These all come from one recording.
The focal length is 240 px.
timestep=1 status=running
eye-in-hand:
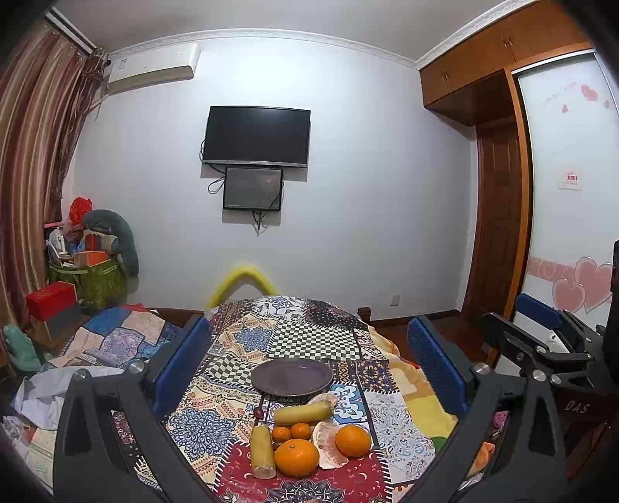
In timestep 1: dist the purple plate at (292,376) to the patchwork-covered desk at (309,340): 0.193 metres
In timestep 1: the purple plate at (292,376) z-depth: 0.522 metres
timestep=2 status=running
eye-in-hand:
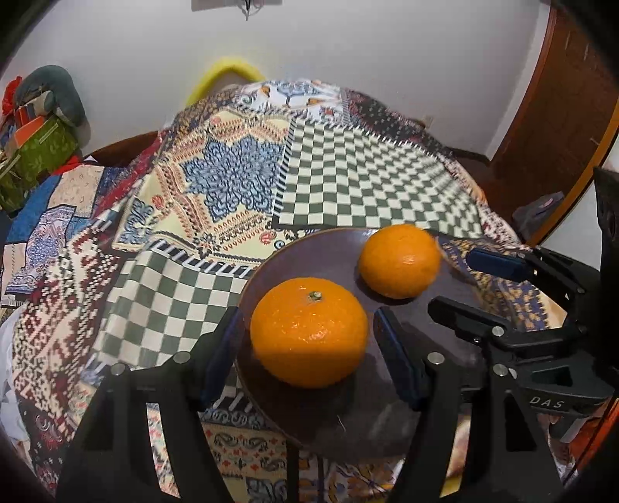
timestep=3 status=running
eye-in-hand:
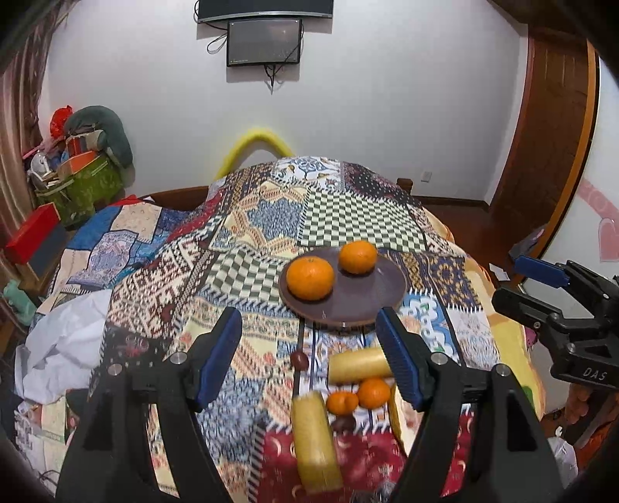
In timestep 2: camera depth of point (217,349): 0.080 metres
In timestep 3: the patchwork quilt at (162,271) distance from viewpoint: 0.336 metres
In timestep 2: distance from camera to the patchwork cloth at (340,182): 0.265 metres
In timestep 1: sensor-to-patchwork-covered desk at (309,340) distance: 0.709 metres
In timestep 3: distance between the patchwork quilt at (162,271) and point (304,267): 0.235 metres
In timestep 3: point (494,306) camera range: 0.119 metres
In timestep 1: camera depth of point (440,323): 2.051 metres
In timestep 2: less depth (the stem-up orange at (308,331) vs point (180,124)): the stem-up orange at (308,331)
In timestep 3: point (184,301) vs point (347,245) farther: point (347,245)
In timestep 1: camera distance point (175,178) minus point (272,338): 0.759 metres
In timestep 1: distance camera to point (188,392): 0.371 metres
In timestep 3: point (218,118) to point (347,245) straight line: 1.259 metres
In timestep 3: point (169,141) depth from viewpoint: 1.187 metres
